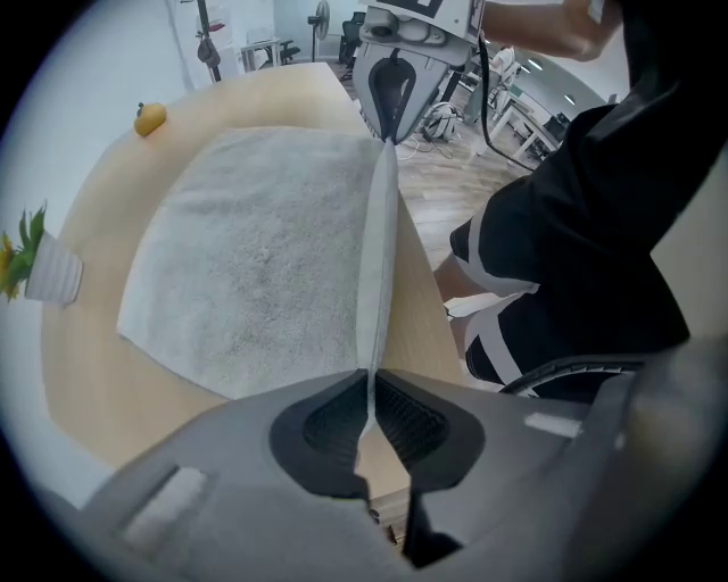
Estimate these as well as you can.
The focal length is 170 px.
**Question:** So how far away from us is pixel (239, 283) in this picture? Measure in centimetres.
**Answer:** about 11.6 cm

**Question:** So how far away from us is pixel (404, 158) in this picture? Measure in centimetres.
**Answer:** about 129.8 cm

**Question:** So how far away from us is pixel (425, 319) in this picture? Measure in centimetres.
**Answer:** about 13.8 cm

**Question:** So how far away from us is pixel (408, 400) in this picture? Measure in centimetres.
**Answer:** about 7.0 cm

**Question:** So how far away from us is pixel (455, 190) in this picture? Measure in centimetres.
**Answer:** about 130.0 cm

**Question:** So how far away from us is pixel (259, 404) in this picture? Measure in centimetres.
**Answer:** about 5.6 cm

